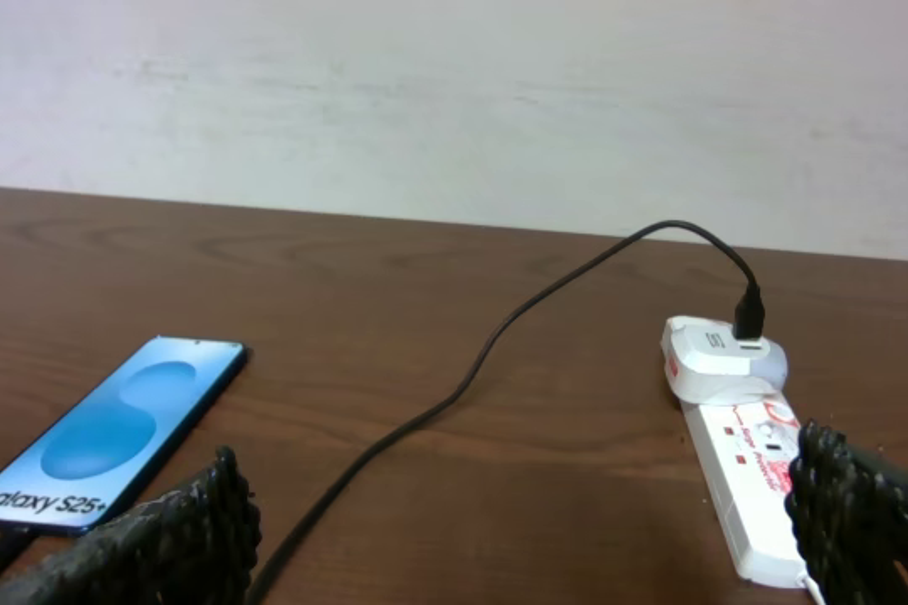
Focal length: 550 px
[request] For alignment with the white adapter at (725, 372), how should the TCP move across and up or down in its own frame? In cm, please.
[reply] Right: 13.0cm, down: 10.4cm
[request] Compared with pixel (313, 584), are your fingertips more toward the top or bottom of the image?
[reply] Top
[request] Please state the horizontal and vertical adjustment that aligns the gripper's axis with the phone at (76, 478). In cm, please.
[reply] Left: 22.9cm, down: 13.4cm
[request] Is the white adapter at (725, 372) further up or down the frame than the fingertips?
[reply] Up
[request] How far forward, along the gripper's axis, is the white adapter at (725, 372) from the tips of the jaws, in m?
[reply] 0.209m
